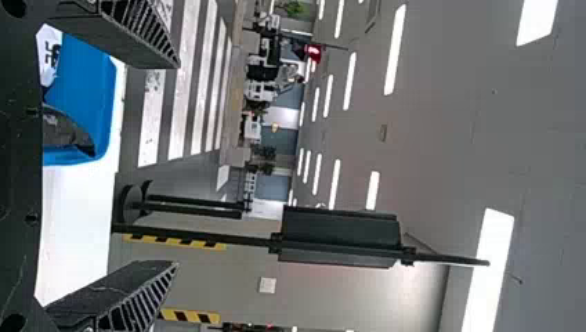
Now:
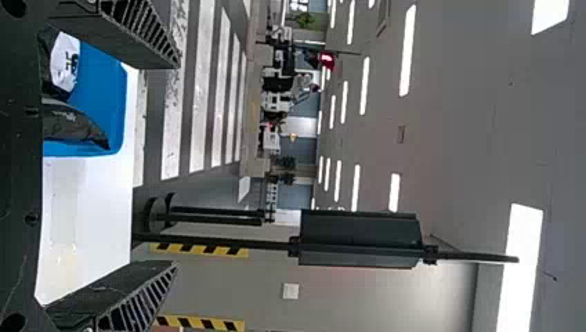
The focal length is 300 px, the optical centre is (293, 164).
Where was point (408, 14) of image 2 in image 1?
[397, 14]
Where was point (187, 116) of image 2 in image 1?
[168, 101]
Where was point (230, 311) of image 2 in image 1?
[204, 305]
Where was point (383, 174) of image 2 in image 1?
[363, 171]
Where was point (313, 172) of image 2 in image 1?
[292, 163]
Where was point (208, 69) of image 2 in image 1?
[192, 52]
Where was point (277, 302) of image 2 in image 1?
[253, 295]
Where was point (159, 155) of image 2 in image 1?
[137, 141]
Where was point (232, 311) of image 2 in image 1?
[207, 304]
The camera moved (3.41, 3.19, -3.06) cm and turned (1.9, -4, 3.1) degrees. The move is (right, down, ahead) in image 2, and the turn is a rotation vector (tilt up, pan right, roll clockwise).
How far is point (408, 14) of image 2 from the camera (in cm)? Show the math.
In image 1: (397, 14)
Lens distortion: small
Corrected for the turn = (397, 14) rotated by (-1.9, 4, -3.1) degrees = (411, 17)
Disparity in x = 411 − 408 = 3 px, too small to triangulate
Depth by eye ≈ 427.9 cm
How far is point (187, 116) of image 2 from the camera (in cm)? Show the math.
In image 1: (168, 101)
Lens distortion: small
Corrected for the turn = (168, 101) rotated by (-1.9, 4, -3.1) degrees = (190, 119)
Disparity in x = 190 − 187 = 3 px, too small to triangulate
Depth by eye ≈ 299.6 cm
